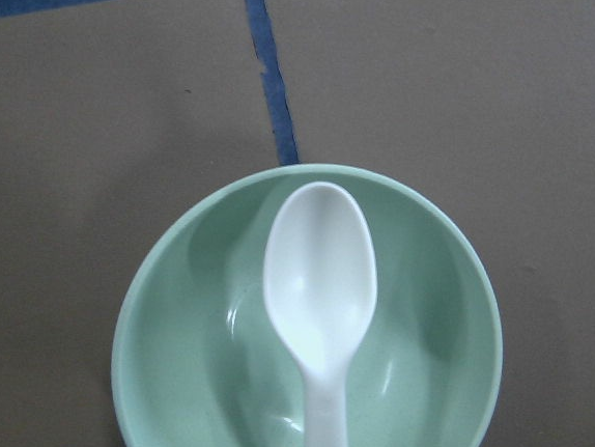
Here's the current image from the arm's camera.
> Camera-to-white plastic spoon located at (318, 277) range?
15.5 centimeters
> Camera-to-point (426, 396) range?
19.8 centimeters
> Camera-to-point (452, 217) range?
23.1 centimeters
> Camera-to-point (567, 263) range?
24.2 centimeters
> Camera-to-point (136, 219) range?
20.6 centimeters
